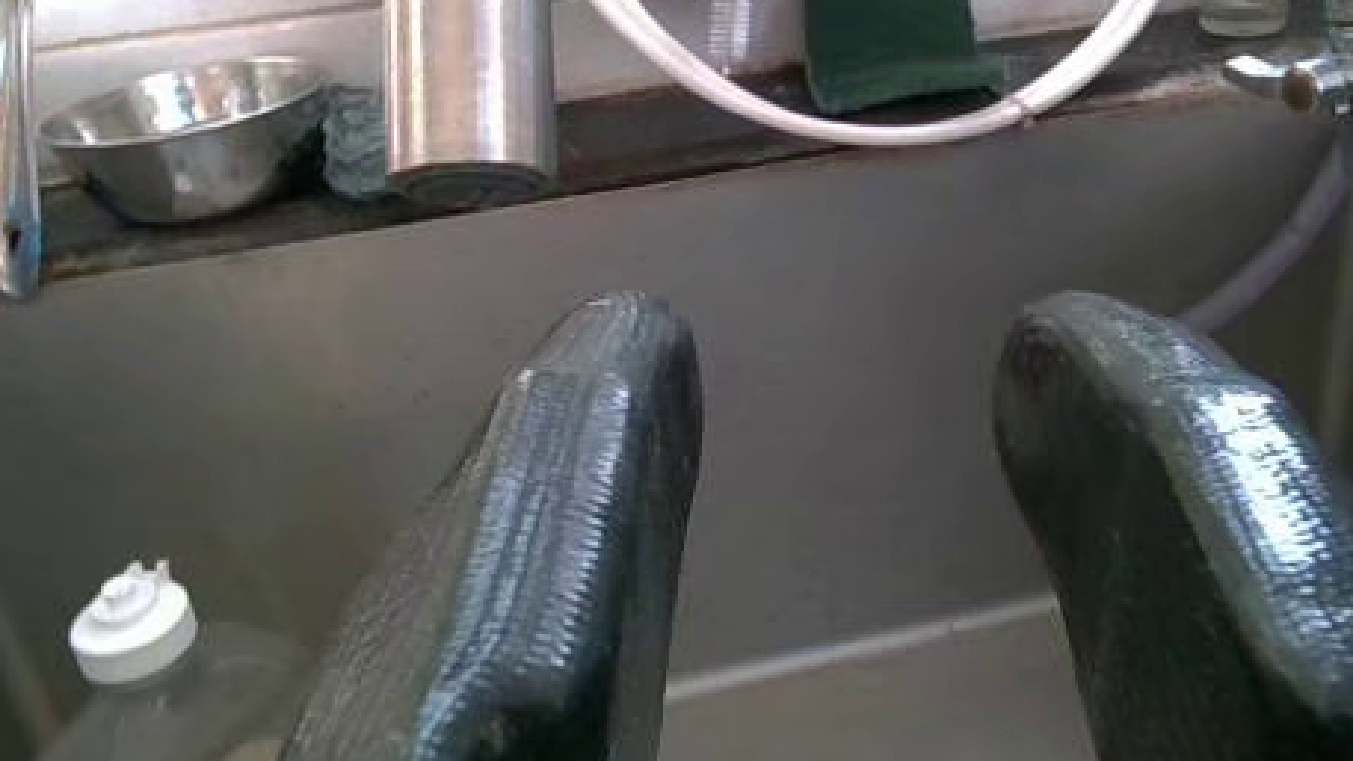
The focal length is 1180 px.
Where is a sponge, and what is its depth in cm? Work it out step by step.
Location: (886, 31)
Endpoints: (806, 42), (975, 42)
Span in pixels = 975 - 806 = 169 px
True span ~ 6.2 cm
Depth = focal length * true span / span in pixels = 1180 * 6.2 / 169 = 43.3 cm
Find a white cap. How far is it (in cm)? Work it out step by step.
Location: (134, 629)
Endpoints: (102, 583), (159, 669)
Span in pixels = sqrt((159 - 102)**2 + (669 - 583)**2) = 103 px
True span ~ 2.7 cm
Depth = focal length * true span / span in pixels = 1180 * 2.7 / 103 = 30.9 cm
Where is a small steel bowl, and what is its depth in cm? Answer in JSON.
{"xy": [187, 146], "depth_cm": 35.9}
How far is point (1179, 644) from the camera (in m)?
0.067
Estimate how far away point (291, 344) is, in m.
0.379
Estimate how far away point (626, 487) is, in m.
0.068
